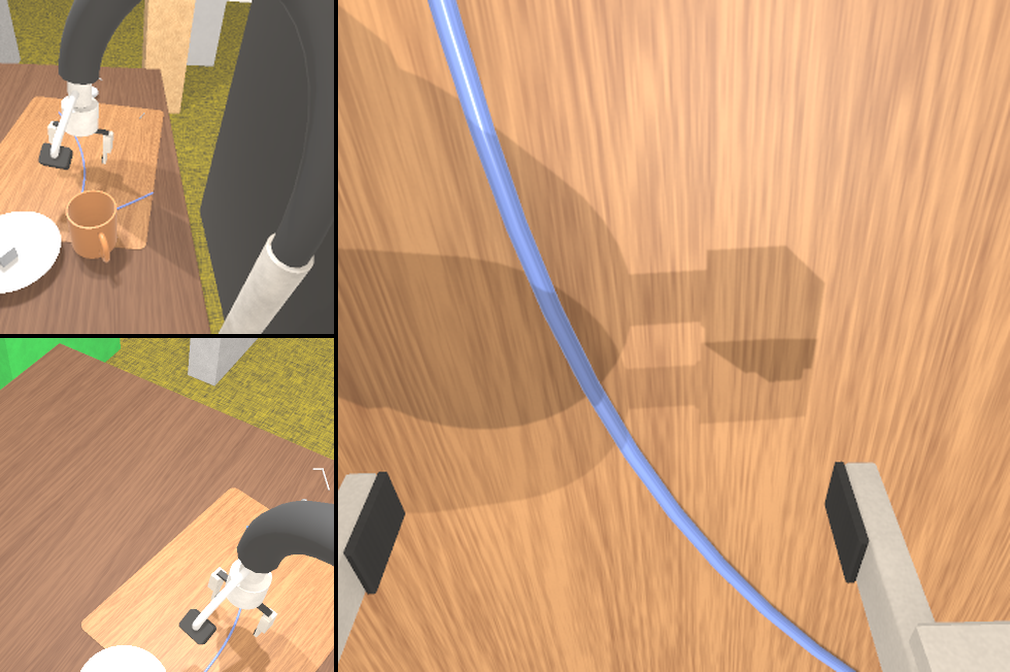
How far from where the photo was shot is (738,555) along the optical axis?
20.3cm

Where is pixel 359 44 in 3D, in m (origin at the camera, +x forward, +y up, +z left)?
(0.106, 0.051, 0.055)

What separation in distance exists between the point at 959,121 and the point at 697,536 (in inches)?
5.25

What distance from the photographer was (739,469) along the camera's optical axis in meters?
0.179

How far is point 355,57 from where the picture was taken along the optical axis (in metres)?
0.107

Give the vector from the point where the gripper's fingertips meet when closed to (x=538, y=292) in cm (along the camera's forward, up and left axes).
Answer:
(-0.1, 4.3, 1.6)

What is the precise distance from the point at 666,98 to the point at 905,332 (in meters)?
0.083

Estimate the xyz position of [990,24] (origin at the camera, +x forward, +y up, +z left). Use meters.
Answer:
(0.113, 0.057, -0.058)

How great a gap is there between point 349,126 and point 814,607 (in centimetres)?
21.1

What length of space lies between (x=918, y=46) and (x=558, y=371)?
10.4cm

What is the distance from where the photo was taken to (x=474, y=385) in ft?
0.499

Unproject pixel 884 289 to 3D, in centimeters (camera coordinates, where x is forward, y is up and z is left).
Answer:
(14.6, 1.1, -5.0)

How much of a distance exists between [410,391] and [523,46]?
87 millimetres

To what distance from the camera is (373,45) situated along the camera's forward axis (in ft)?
0.347

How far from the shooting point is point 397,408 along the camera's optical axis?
154mm

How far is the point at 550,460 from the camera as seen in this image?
0.170m

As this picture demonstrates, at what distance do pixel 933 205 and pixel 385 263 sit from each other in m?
0.119

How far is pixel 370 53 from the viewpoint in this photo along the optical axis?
0.107 metres

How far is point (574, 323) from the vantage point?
0.472 feet
